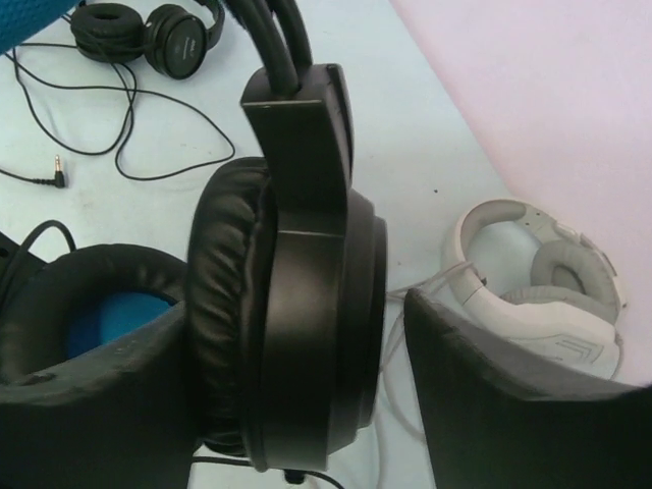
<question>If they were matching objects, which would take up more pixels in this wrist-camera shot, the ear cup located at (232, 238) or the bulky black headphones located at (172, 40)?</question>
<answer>the ear cup</answer>
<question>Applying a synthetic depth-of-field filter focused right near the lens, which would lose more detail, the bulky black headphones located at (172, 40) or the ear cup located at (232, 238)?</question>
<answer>the bulky black headphones</answer>
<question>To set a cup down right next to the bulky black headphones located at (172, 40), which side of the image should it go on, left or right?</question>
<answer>left</answer>
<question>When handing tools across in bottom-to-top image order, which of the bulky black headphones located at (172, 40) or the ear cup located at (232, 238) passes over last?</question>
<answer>the bulky black headphones</answer>
